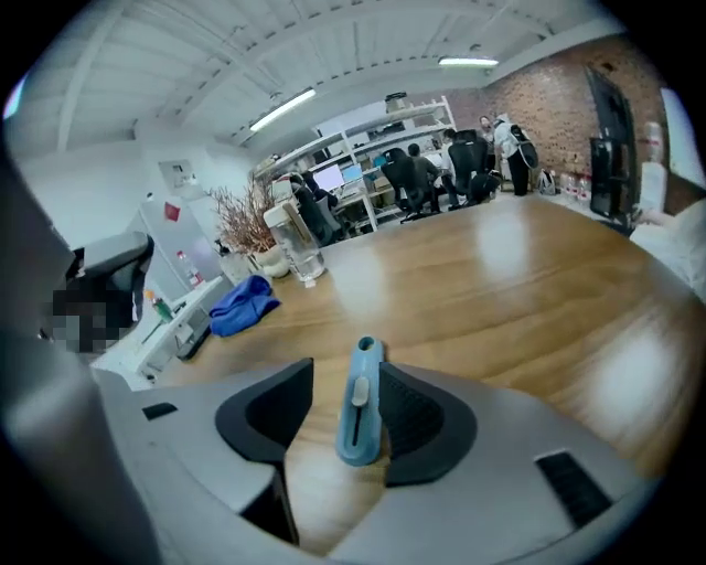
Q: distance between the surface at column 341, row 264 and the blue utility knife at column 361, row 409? 284 mm
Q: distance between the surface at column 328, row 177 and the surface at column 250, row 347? 2765 mm
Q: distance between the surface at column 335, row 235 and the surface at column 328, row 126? 2802 mm
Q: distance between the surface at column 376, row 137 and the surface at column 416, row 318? 3616 mm
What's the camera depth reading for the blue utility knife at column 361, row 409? 109 mm
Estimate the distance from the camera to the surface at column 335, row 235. 1792 mm
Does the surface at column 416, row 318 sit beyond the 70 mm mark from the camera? yes
